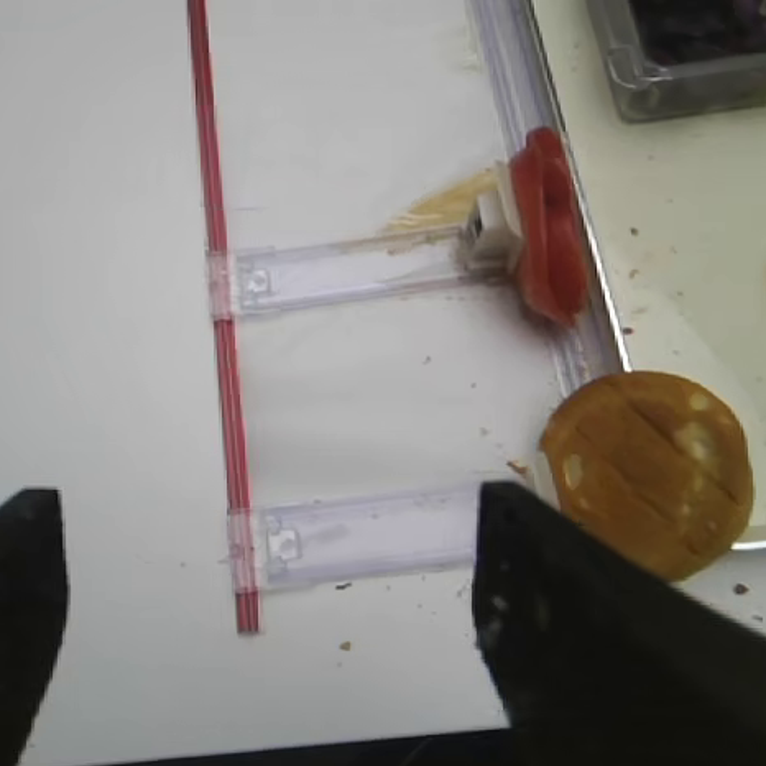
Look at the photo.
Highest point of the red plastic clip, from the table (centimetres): 6
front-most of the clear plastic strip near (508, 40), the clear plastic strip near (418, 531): clear plastic strip near (418, 531)
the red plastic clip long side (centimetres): 9
